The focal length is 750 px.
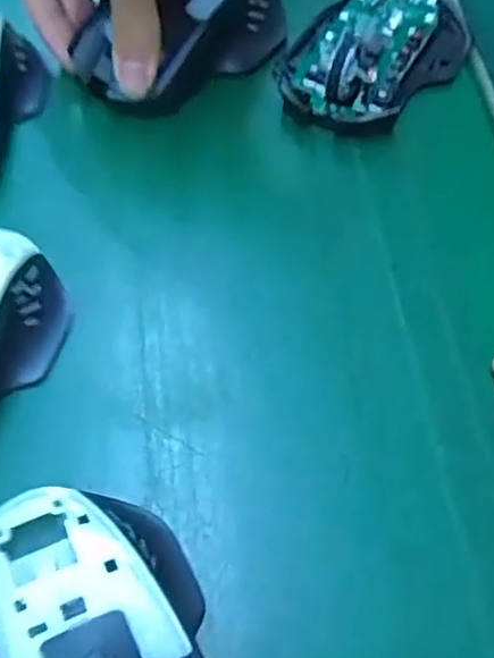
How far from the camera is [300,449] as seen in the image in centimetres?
27.2

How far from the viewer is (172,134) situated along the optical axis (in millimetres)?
366

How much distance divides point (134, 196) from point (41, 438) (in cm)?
12.9

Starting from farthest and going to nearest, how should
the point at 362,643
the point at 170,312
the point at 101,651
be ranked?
the point at 170,312 > the point at 362,643 > the point at 101,651

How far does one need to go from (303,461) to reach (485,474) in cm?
6.3

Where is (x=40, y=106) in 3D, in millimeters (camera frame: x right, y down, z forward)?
(-100, -106, 364)

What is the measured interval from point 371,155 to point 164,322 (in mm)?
130

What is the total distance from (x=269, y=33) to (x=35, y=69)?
117 millimetres

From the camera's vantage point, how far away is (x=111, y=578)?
211 millimetres

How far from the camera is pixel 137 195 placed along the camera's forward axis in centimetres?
34.6

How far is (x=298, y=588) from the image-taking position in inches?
9.58

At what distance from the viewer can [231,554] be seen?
249 mm

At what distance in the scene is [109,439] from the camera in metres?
0.271

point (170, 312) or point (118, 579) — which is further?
point (170, 312)

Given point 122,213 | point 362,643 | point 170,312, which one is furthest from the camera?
point 122,213

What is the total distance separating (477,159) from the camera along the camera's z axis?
0.361 metres

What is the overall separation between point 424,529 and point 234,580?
0.067 m

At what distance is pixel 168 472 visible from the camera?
264 millimetres

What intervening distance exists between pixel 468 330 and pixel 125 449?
144mm

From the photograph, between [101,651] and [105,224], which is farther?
[105,224]

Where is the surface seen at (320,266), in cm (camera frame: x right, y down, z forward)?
(3.0, -2.5, 32.7)

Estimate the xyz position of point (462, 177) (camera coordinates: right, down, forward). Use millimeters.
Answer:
(95, -66, 355)

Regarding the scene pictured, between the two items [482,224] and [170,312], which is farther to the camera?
[482,224]
